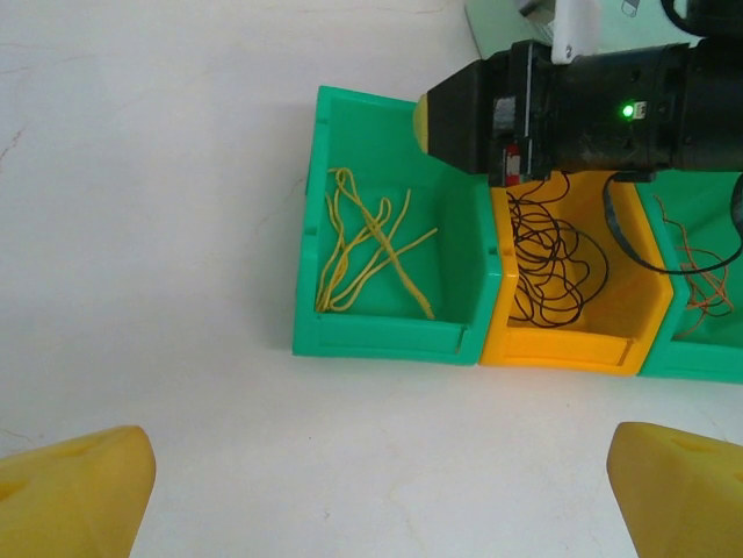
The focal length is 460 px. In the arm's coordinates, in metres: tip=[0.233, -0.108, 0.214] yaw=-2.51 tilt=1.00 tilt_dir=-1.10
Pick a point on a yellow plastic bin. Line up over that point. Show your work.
Yellow plastic bin: at (610, 342)
Spot straight below the gripper: (298, 511)
Offset right in the image ≈ 0.199 m
Offset up in the image ≈ 0.101 m
Image right, in the arm's axes = (cos(yaw), sin(yaw)) = (cos(-2.51), sin(-2.51)) = (-0.807, -0.590)
Image up, in the arm's axes = (-sin(yaw), cos(yaw)) = (0.590, -0.807)
Move = offset right × image right + offset up × image up = 0.199 × (-0.807, -0.590) + 0.101 × (0.590, -0.807) = (-0.101, -0.199) m
Target = tip + move = (0.233, -0.108) + (-0.101, -0.199) = (0.132, -0.307) m
Length of the move = √((-0.101)² + (-0.199)²) = 0.223 m
Already lined up (within 0.02 m)? 0.223 ≥ 0.02, so no
